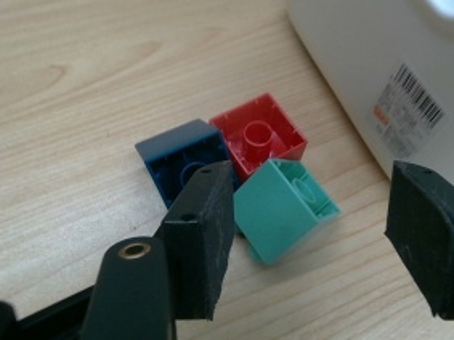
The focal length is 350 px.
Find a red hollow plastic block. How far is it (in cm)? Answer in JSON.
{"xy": [262, 135], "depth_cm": 15.8}
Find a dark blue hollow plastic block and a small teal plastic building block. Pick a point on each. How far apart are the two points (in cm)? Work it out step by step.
Dark blue hollow plastic block: at (188, 146), depth ≈ 13.6 cm
Small teal plastic building block: at (286, 206), depth ≈ 13.1 cm
Difference across the image ≈ 4.4 cm
Depth difference = 13.6 - 13.1 = 0.5 cm
Distance = √(difference across the image² + depth difference²) = √(4.4² + 0.5²) = 4.4 cm
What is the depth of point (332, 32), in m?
0.160
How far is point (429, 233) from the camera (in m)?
0.078
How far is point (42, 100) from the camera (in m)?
0.169
